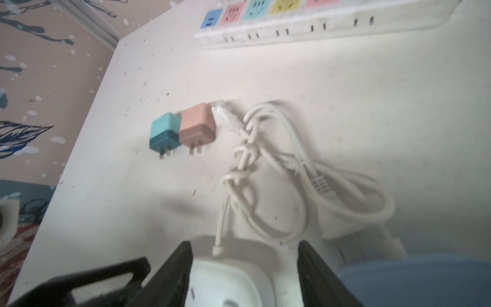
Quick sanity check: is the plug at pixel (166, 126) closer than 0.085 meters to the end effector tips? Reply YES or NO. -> NO
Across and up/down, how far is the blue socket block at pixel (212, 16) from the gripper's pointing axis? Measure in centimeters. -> left by 5 / up by 14
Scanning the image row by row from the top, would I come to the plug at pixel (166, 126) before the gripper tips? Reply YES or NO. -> YES
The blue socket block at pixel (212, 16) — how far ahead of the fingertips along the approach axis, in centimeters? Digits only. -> 27
